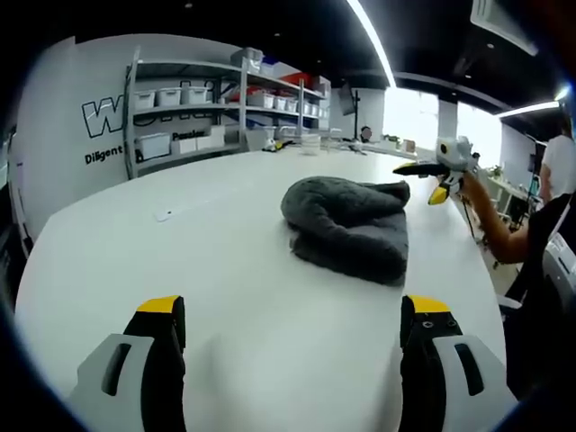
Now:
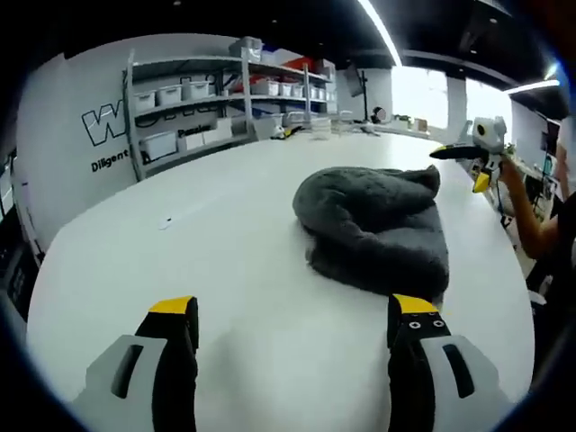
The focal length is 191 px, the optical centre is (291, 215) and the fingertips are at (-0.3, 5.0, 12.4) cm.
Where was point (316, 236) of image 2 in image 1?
[299, 230]
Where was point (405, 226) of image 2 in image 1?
[371, 224]
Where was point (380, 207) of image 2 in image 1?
[349, 208]
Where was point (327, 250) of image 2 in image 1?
[307, 240]
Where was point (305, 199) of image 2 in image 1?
[291, 200]
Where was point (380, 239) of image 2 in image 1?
[348, 231]
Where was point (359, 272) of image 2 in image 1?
[332, 255]
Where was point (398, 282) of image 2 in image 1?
[362, 264]
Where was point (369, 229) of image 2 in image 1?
[341, 223]
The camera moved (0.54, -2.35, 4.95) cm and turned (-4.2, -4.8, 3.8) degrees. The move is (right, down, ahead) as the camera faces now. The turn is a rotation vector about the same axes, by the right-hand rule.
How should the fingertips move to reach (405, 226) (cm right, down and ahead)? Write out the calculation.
Match in image 1: (371, 224)
Lens distortion: significant, but it mostly cancels in the depth
Corrected for the turn = (371, 224) rotated by (4.2, 4.8, -3.8) degrees = (391, 204)
Parallax in y = 204 − 226 = -22 px
Pixels from centre = 204 − 215 = -11 px
Depth = (focal length × move down − pixels from centre × move ahead) ÷ parallax = (191 × (-2.35) − (-11) × 4.95) ÷ (-22) = (-448.85 − (-54.45)) ÷ (-22) = -394.4 ÷ (-22) = 17.9 cm
Right of the camera ≈ 12.3 cm
Down from the camera ≈ 1.2 cm
Offset = (right, down, depth) − fingertips = (12.3, 1.2, 17.9) − (-0.3, 5.0, 12.4) = (12.6, -3.8, 5.5) cm
Between the fingers? no
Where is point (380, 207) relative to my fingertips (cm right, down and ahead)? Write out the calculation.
Match in image 1: (349, 208)
Lens distortion: small
Corrected for the turn = (349, 208) rotated by (4.2, 4.8, -3.8) degrees = (366, 189)
Parallax in y = 189 − 207 = -18 px
Pixels from centre = 189 − 215 = -26 px
Depth = (focal length × move down − pixels from centre × move ahead) ÷ parallax = (191 × (-2.35) − (-26) × 4.95) ÷ (-18) = (-448.85 − (-128.7)) ÷ (-18) = -320.15 ÷ (-18) = 17.8 cm
Right of the camera ≈ 9.0 cm
Down from the camera ≈ -0.8 cm
Offset = (right, down, depth) − fingertips = (9.0, -0.8, 17.8) − (-0.3, 5.0, 12.4) = (9.3, -5.8, 5.4) cm
Between the fingers? no
